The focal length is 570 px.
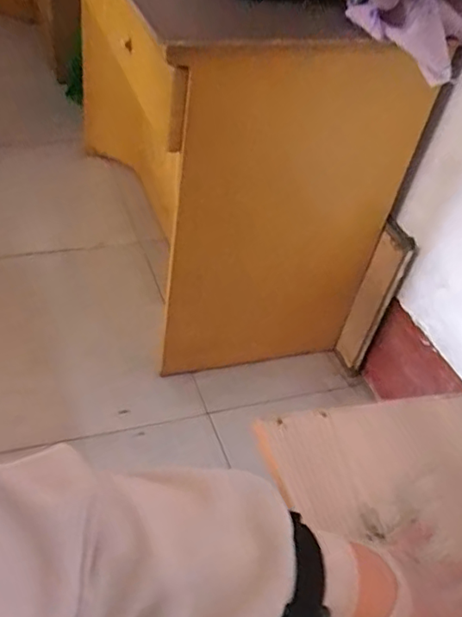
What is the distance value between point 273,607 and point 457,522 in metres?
0.24

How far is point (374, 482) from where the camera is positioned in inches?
20.12

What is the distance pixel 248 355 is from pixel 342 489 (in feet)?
2.31

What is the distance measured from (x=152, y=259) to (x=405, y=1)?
89.8cm

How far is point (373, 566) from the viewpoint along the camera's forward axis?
0.37 meters

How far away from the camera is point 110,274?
1.48 meters

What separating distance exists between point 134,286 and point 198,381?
16.91 inches

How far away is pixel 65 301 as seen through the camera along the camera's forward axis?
4.686ft

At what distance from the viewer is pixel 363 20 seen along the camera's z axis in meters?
0.77

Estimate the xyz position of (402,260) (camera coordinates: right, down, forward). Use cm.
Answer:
(30.2, -8.3, 105.1)

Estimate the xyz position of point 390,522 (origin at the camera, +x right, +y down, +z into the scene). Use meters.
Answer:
(0.134, 0.180, 0.481)

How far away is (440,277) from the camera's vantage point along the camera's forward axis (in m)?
0.97

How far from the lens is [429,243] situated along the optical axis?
3.271 feet

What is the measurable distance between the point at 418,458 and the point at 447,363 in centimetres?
51.5

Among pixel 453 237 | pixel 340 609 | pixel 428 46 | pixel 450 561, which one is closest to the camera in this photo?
pixel 340 609

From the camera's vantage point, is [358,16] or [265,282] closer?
[358,16]

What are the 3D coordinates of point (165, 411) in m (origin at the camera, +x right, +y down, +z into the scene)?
(-0.131, 0.206, 1.123)

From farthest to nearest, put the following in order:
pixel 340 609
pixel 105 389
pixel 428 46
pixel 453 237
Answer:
1. pixel 105 389
2. pixel 453 237
3. pixel 428 46
4. pixel 340 609

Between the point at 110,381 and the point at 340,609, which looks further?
the point at 110,381

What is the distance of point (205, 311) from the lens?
112.6 cm

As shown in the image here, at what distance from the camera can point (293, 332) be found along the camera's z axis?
1.21 m

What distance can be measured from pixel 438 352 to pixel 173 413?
1.643 ft

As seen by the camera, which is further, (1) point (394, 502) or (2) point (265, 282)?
(2) point (265, 282)
